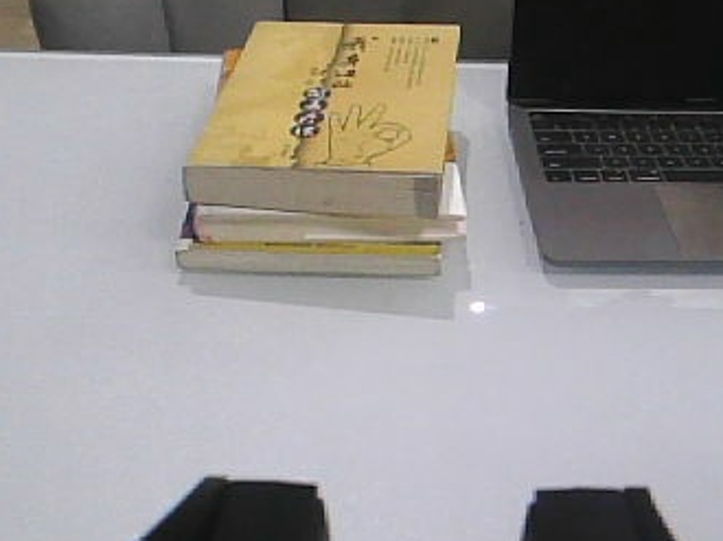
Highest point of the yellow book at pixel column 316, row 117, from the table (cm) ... 6.9
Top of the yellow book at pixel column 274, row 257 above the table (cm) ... 1.7
